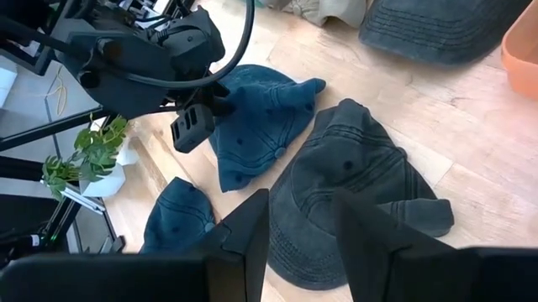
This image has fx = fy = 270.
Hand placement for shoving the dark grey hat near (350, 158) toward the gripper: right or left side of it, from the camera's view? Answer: Right.
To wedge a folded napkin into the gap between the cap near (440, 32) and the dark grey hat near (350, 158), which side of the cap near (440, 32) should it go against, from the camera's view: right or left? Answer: Left.
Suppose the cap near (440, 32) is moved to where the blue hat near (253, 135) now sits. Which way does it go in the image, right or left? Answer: Left.
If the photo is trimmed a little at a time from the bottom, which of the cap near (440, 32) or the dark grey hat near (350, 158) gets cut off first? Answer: The dark grey hat.
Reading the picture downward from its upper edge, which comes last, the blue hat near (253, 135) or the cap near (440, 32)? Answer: The blue hat.
